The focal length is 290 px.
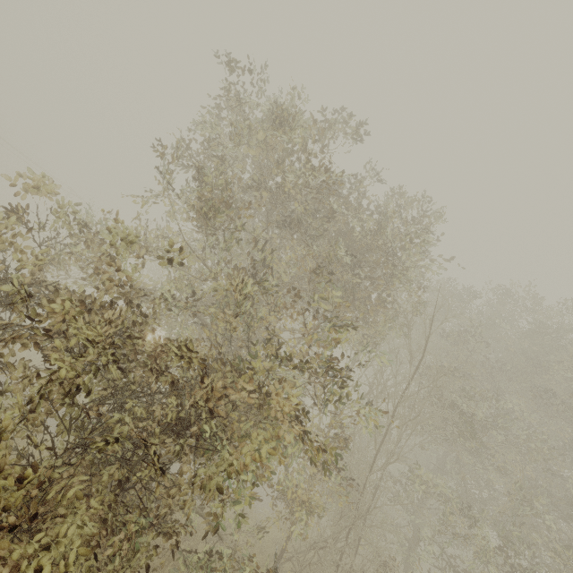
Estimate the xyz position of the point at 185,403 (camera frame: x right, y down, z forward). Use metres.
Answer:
(-1.33, 1.54, 3.79)

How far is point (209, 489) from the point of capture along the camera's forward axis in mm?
3256

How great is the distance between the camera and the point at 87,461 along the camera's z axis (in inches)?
150

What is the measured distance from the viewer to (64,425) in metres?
3.40

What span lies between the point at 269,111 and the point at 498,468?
578 inches

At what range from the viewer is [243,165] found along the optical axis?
6.91m

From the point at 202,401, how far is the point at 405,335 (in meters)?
6.33

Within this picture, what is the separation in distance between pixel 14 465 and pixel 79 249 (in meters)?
4.71

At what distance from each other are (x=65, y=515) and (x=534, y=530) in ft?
45.9

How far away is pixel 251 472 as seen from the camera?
4383mm

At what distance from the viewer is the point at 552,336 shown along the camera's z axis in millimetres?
11969

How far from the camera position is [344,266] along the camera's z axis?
7.84 meters

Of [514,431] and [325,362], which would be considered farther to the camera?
[514,431]

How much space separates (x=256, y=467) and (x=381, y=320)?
5.26m

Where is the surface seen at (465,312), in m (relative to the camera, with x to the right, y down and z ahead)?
(10.37, 1.53, 16.64)

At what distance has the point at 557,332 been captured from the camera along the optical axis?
1225 cm

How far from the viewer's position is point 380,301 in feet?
25.3

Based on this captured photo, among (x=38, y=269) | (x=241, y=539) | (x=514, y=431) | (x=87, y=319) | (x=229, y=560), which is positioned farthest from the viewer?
(x=514, y=431)

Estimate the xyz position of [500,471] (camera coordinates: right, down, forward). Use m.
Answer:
(8.13, 7.04, 10.91)

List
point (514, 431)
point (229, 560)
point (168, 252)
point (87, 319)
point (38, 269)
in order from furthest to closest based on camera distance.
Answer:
point (514, 431)
point (229, 560)
point (38, 269)
point (168, 252)
point (87, 319)

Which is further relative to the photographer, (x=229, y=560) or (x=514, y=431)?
(x=514, y=431)

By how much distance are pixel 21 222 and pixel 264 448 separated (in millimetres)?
5240
